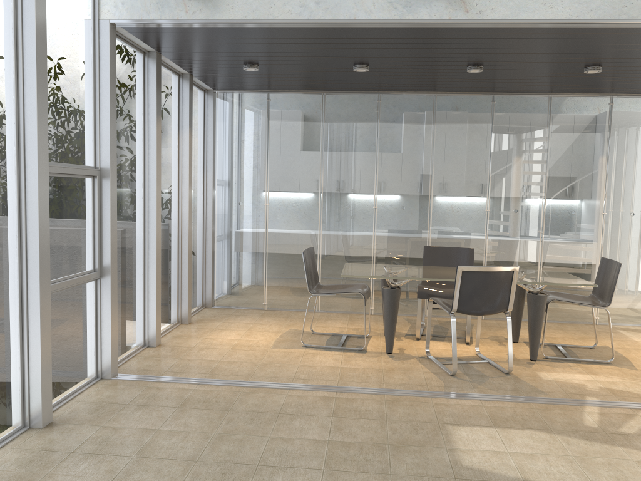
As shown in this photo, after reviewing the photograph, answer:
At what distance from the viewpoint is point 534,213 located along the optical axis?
21.7ft

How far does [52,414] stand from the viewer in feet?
11.4

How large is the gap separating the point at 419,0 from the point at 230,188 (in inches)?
145

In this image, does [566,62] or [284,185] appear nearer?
[566,62]

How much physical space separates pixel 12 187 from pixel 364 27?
2.59 m

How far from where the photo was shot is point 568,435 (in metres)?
3.48

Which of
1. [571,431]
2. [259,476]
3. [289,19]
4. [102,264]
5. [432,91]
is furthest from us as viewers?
[432,91]

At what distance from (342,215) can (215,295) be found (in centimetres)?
191

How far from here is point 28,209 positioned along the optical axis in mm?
3279

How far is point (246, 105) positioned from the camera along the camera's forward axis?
6779mm

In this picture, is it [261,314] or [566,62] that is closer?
[566,62]

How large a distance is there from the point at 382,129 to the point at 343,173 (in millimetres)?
691

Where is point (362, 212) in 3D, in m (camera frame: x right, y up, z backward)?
(0.51, 0.34, -6.75)

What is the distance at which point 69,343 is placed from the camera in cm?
389

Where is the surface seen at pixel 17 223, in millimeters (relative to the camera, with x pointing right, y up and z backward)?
(-1781, 101, -3259)

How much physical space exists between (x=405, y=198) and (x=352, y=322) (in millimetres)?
1623

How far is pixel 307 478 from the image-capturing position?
2875 millimetres

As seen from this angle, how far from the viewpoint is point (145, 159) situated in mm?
5052

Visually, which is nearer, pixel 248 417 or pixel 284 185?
pixel 248 417

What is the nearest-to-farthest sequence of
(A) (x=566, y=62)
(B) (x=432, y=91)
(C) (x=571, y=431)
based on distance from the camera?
(C) (x=571, y=431)
(A) (x=566, y=62)
(B) (x=432, y=91)

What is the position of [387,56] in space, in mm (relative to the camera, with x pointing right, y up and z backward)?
(590, 1627, -4915)

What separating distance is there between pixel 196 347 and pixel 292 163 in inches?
104

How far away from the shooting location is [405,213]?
672cm
